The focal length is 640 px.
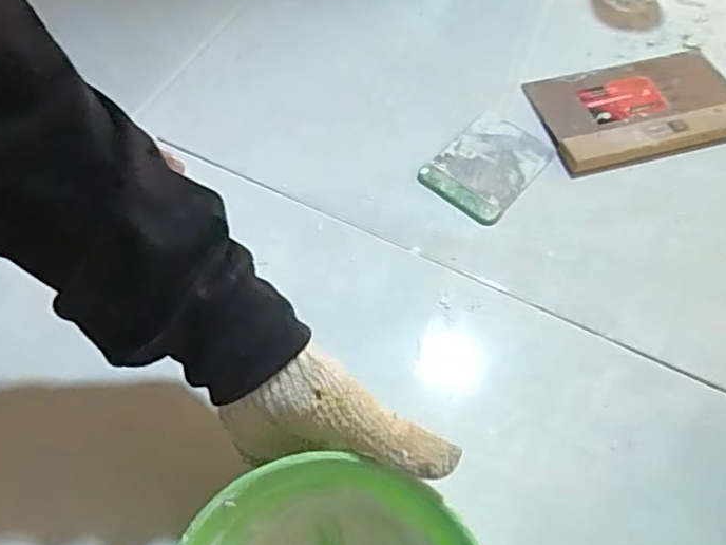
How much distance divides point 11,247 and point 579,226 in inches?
16.48

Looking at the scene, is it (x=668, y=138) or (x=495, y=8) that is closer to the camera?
(x=668, y=138)

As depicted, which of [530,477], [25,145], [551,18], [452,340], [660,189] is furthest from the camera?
[551,18]

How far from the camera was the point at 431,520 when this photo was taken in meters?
0.331

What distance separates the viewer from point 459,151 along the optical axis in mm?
575

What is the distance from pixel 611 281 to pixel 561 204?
0.264 ft

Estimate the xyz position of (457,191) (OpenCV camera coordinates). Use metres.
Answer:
(0.081, -0.069, 0.548)

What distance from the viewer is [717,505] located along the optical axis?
1.375ft

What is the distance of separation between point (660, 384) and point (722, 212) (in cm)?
17.5

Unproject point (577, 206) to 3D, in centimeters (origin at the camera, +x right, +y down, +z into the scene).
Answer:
(18.4, -5.6, 54.2)

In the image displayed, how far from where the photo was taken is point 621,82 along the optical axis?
613 millimetres

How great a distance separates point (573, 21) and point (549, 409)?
0.424 metres

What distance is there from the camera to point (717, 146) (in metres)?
0.571

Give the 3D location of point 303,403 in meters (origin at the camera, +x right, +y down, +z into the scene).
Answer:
(-0.030, 0.067, 0.325)

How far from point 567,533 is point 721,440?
0.425 ft

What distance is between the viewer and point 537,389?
0.468m

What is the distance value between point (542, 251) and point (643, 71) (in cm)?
23.9

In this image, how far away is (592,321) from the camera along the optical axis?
0.491 meters

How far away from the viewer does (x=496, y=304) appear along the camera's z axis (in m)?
0.500

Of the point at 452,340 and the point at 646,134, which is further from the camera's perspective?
the point at 646,134

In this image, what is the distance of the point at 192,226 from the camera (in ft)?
1.022

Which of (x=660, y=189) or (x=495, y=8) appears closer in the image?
(x=660, y=189)

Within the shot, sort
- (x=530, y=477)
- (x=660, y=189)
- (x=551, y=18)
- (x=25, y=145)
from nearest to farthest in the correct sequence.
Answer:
(x=25, y=145), (x=530, y=477), (x=660, y=189), (x=551, y=18)
